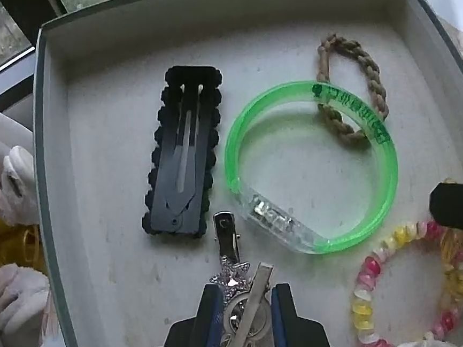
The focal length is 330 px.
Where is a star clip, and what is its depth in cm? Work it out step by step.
Pixel: (228, 256)
Edges: (223, 211), (232, 297)
Size in pixels = sqrt((232 - 223)^2 + (297 - 211)^2) = 86 px
Actual size ≈ 3.6 cm
Distance from the camera = focal length * actual size / size in pixels = 330 * 3.6 / 86 = 13.8 cm
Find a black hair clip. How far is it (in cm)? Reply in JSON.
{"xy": [186, 154], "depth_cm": 14.2}
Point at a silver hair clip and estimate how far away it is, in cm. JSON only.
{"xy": [253, 315], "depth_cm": 12.7}
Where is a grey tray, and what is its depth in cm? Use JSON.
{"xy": [95, 164], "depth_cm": 14.6}
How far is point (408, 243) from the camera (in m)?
0.148
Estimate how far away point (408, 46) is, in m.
0.171
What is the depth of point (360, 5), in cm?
16.4
